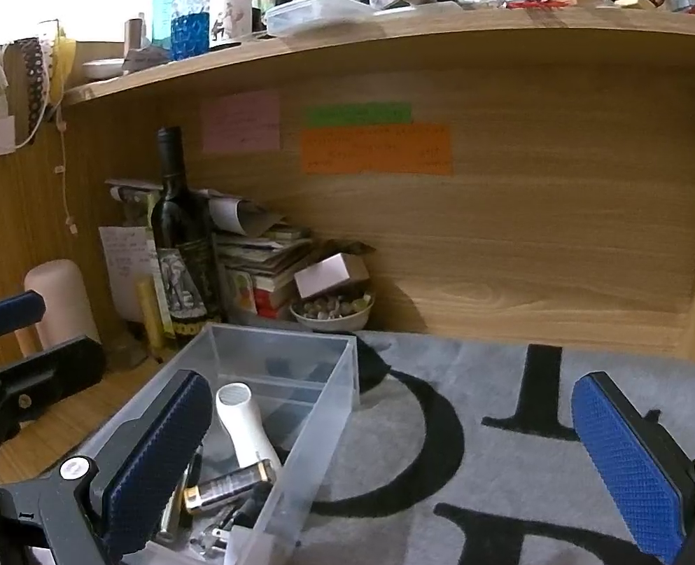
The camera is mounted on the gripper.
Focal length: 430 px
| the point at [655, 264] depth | 425 mm. |
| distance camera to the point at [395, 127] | 506 mm. |
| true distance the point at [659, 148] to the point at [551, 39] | 235 mm. |
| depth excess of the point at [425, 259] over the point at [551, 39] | 294 mm. |
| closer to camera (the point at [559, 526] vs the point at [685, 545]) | The point at [685, 545]. |
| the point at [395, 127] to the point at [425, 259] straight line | 173 mm. |
